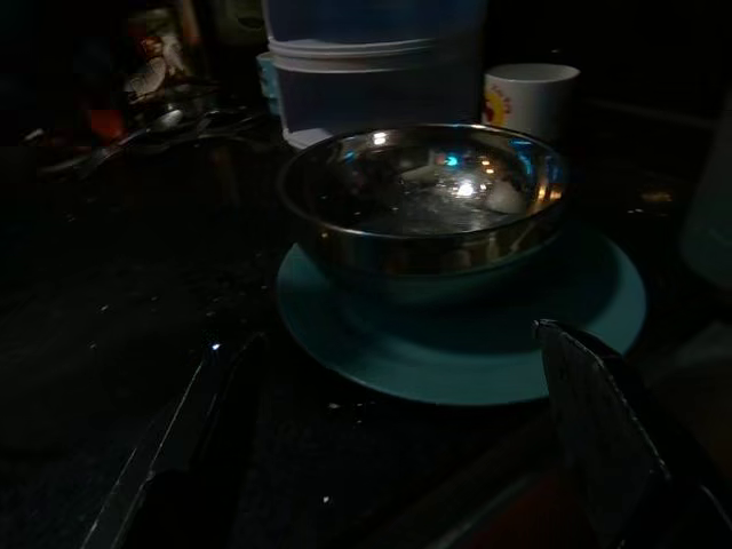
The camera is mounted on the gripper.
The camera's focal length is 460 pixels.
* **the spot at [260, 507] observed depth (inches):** 7.7
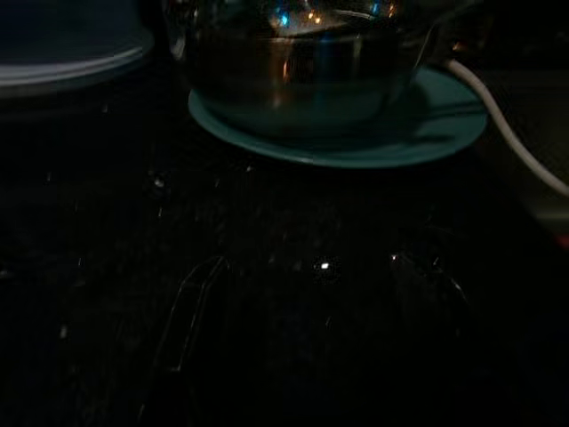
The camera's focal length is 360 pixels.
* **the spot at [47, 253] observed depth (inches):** 6.4
